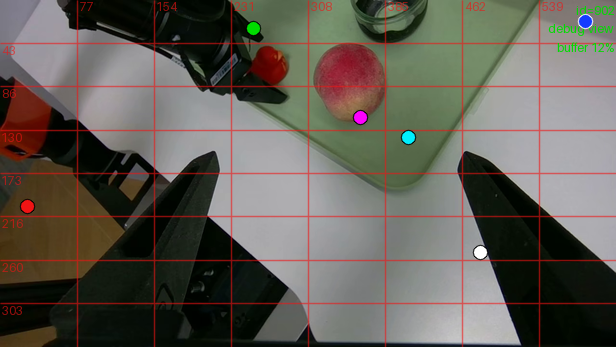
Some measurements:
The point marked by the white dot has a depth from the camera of 28.1 cm.
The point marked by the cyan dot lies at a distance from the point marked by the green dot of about 23.1 cm.
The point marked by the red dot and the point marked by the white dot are 222.3 cm apart.
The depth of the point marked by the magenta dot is 32.3 cm.
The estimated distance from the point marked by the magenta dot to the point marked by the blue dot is 23.0 cm.
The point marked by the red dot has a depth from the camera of 171.1 cm.
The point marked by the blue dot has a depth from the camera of 29.6 cm.
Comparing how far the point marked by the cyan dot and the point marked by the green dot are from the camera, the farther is the point marked by the green dot.
